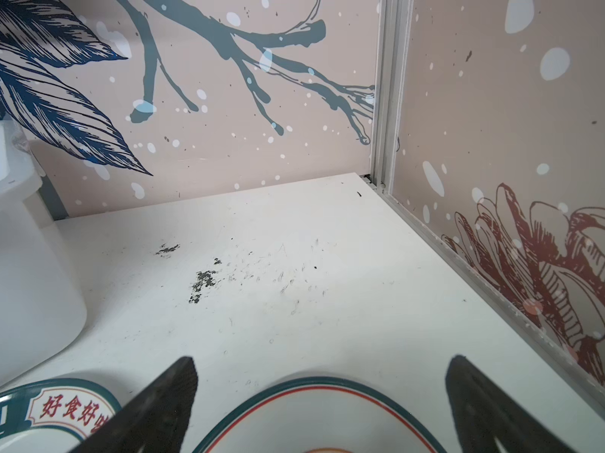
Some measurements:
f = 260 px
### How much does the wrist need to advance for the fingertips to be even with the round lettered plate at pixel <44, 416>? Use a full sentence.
Along the gripper's pointing direction, the round lettered plate at pixel <44, 416> lies ahead of the fingertips by 43 millimetres.

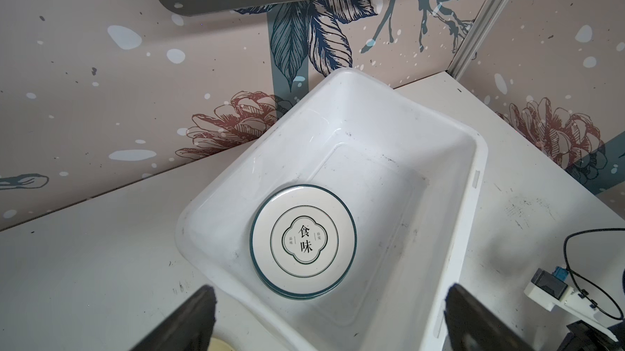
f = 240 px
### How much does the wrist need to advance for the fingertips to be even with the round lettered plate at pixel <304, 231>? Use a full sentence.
Along the gripper's pointing direction, the round lettered plate at pixel <304, 231> lies ahead of the fingertips by 262 millimetres.

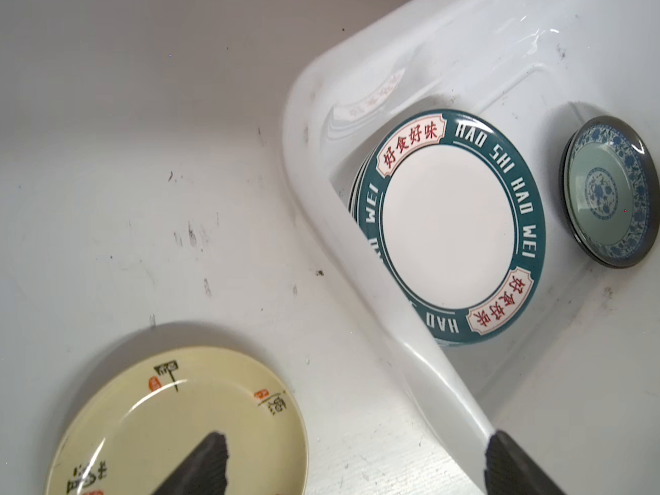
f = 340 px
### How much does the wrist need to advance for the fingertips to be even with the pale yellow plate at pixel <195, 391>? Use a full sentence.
Along the gripper's pointing direction, the pale yellow plate at pixel <195, 391> lies ahead of the fingertips by 110 millimetres.

